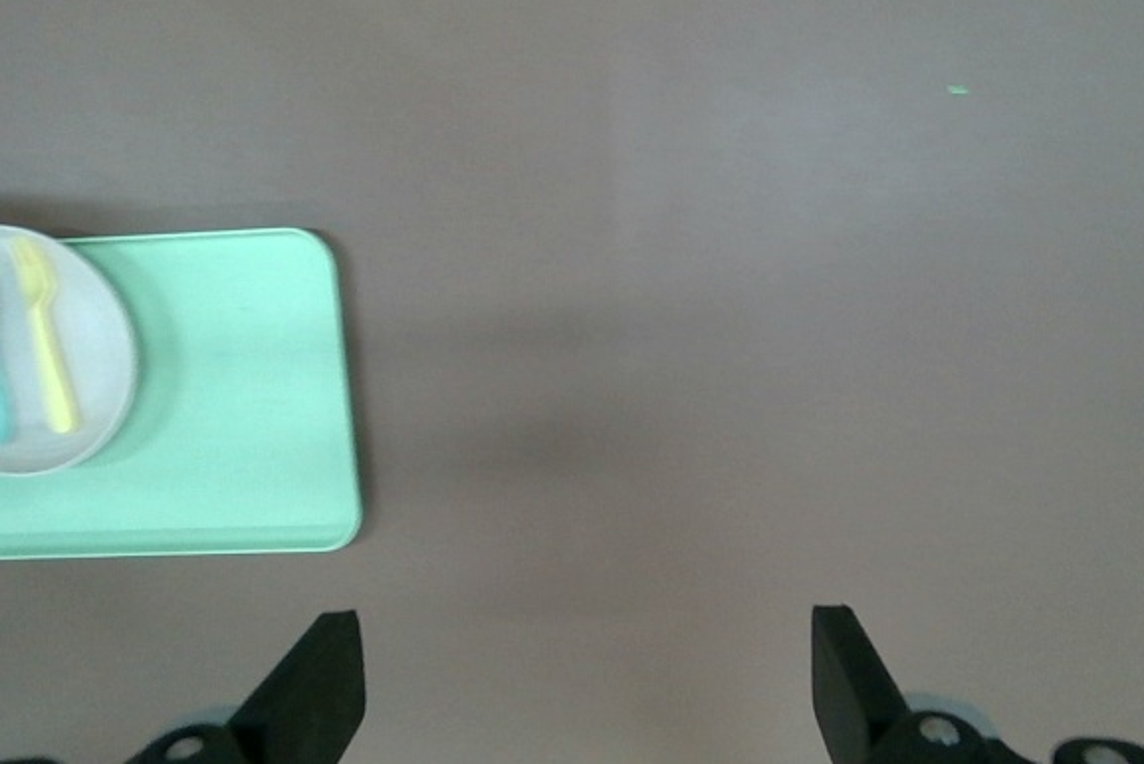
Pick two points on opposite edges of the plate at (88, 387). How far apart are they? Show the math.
Physical size ~ 17.7 cm
Edge pixels: (69, 247), (69, 465)
Size in pixels = 465 - 247 = 218 px
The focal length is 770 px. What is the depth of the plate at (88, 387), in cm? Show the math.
Depth = focal length * physical size / size in pixels = 770 * 17.7 / 218 = 62.5 cm
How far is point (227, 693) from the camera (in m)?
0.68
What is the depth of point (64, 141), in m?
0.60
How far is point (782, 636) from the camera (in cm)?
63.8
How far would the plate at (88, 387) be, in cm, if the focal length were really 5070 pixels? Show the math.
Depth = focal length * physical size / size in pixels = 5070 * 17.7 / 218 = 411.6 cm
